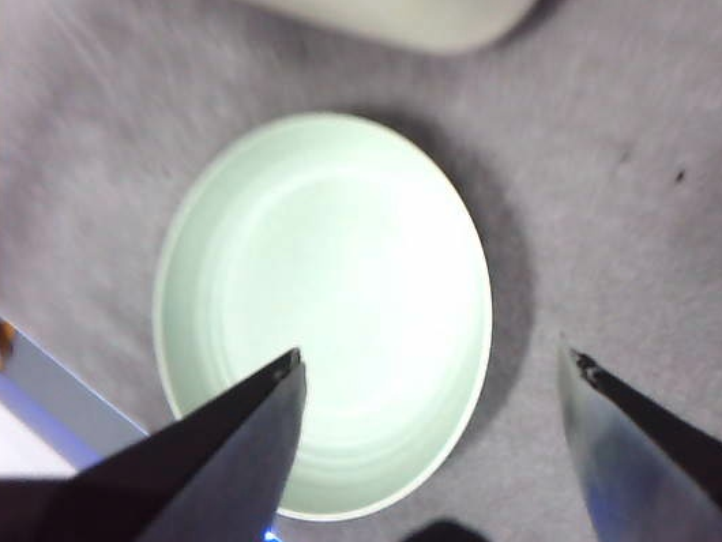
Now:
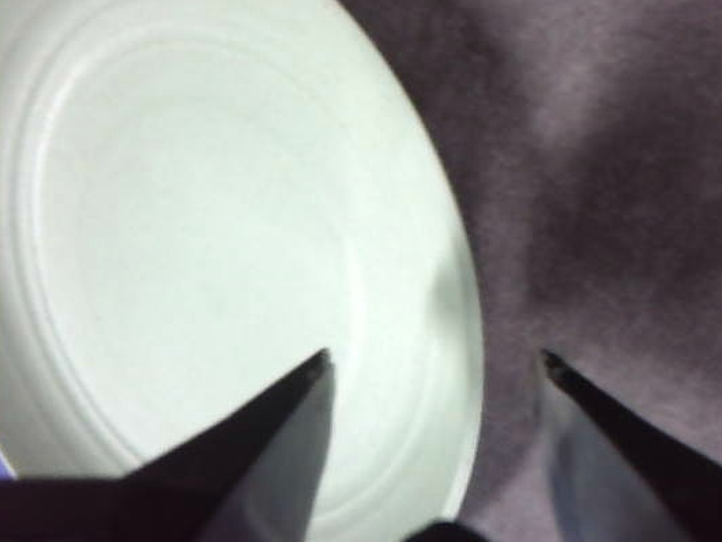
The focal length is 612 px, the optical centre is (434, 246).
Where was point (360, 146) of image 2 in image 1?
[418, 216]
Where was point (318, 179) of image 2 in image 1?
[396, 236]
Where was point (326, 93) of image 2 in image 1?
[401, 192]
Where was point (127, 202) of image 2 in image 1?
[282, 267]
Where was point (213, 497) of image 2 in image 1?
on the gripper
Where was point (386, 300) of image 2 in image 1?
[433, 295]
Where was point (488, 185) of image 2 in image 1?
[482, 227]
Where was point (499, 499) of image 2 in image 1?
[501, 402]
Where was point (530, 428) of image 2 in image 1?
[514, 353]
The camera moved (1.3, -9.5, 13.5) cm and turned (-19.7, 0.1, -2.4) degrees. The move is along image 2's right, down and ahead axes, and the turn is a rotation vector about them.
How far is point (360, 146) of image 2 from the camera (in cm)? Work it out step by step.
Match in image 1: (418, 216)
Lens distortion: small
Without the rotation = (418, 216) rotated by (19.7, -0.1, 2.4) degrees = (422, -8)
Disparity in y = -8 - 146 = -154 px
Pixels from centre = -8 - 246 = -254 px
Depth = (focal length * move down - pixels from centre * move ahead) / disparity = (612 * (-9.5) - (-254) * 13.5) / (-154) = (-5814 - (-3429)) / (-154) = -2385 / (-154) = 15.5 cm
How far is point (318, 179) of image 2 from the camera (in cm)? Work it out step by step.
Match in image 1: (396, 236)
Lens distortion: small
Without the rotation = (396, 236) rotated by (19.7, -0.1, 2.4) degrees = (397, 14)
Disparity in y = 14 - 179 = -165 px
Pixels from centre = 14 - 246 = -232 px
Depth = (focal length * move down - pixels from centre * move ahead) / disparity = (612 * (-9.5) - (-232) * 13.5) / (-165) = (-5814 - (-3132)) / (-165) = -2682 / (-165) = 16.3 cm
